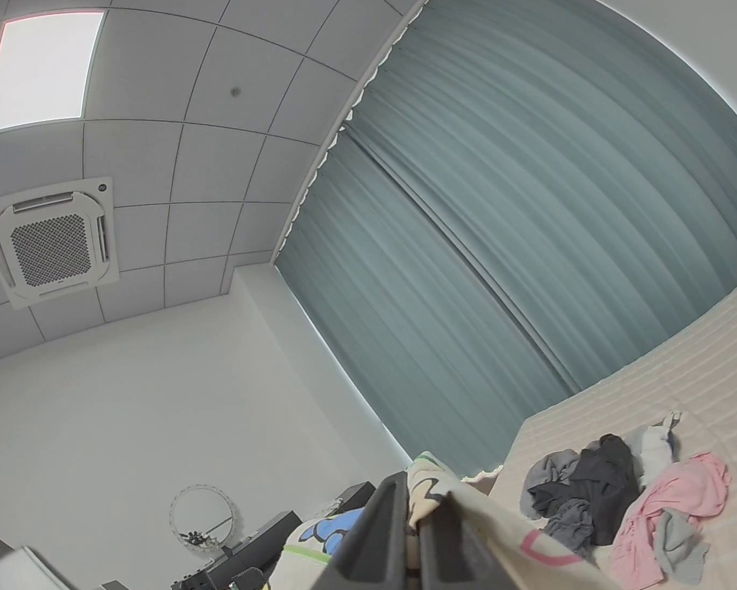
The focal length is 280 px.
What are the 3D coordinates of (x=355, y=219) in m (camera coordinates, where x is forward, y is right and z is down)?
(2.238, -0.113, -0.607)

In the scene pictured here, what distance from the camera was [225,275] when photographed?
283.0 centimetres

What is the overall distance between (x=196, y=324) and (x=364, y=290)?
175.8 centimetres

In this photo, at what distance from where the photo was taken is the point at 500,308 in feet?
5.126

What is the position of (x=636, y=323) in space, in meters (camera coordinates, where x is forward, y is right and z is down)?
(1.053, 1.386, 0.108)

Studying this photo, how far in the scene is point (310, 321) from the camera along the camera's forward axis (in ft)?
9.298

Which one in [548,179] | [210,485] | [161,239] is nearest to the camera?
[548,179]

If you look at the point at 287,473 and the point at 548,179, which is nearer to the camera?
the point at 548,179

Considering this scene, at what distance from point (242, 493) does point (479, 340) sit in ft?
7.029

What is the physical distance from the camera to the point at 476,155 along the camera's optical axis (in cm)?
151.9

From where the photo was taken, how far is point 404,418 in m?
2.221

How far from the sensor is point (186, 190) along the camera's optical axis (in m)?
1.831

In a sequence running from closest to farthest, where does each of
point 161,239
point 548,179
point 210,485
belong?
1. point 548,179
2. point 210,485
3. point 161,239

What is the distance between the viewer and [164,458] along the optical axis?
168.5 centimetres

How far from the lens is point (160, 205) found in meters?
1.773

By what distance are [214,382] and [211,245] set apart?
1.220 metres

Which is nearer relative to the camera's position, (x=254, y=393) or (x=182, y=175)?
(x=182, y=175)

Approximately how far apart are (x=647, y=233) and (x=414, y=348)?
1.659 m

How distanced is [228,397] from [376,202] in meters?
2.063

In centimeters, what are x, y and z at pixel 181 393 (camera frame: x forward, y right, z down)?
(209.5, -163.0, 79.3)

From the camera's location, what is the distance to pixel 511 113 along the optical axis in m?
1.333

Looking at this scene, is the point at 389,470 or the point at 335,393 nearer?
the point at 389,470

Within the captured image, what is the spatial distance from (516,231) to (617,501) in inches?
54.91
